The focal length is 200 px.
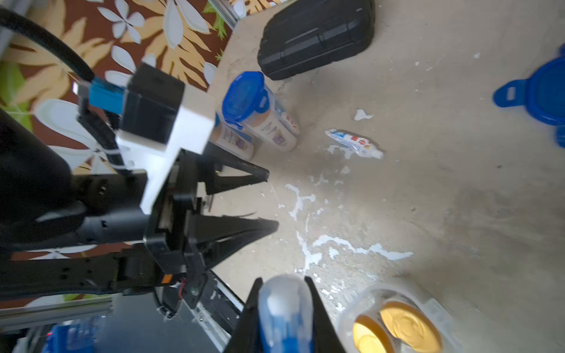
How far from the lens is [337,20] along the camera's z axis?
14.02 inches

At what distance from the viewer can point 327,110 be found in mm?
396

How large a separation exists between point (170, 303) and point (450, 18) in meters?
0.74

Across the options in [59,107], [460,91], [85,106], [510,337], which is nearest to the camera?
[85,106]

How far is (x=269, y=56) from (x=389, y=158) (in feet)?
1.06

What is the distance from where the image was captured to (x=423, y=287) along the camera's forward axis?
0.24m

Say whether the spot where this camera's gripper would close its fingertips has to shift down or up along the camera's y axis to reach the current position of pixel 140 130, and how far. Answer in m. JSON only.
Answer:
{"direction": "up", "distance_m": 0.075}

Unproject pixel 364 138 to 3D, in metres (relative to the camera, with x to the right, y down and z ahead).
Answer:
(0.137, -0.056, 0.327)

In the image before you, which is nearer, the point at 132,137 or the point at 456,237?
the point at 132,137

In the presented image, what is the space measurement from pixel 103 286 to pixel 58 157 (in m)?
0.33

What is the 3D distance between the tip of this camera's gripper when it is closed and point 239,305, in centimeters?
34.7

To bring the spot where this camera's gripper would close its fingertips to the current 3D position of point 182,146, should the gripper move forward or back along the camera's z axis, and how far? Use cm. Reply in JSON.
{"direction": "forward", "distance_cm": 3.2}

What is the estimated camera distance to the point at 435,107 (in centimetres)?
29.2

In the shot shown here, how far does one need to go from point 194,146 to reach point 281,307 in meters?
0.10

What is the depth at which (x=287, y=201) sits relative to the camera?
1.272 feet

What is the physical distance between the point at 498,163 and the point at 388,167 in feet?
0.38

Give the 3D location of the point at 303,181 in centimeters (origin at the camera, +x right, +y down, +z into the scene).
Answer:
(4.4, 1.0, 38.0)

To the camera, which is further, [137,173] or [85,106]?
[137,173]

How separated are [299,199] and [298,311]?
1.038 ft

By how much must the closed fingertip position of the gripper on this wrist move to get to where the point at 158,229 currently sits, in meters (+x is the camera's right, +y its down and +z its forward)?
(-0.089, -0.015, 0.048)

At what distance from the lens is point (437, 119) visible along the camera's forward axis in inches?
11.30

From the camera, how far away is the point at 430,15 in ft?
1.10

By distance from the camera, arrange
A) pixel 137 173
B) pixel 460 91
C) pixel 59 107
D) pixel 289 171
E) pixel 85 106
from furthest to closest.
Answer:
pixel 59 107 → pixel 289 171 → pixel 460 91 → pixel 137 173 → pixel 85 106

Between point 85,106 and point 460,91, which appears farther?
point 460,91

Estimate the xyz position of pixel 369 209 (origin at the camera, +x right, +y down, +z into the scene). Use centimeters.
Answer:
(13.5, 4.7, 30.3)

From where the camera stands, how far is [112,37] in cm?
53.4

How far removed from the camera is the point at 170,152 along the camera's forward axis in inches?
5.00
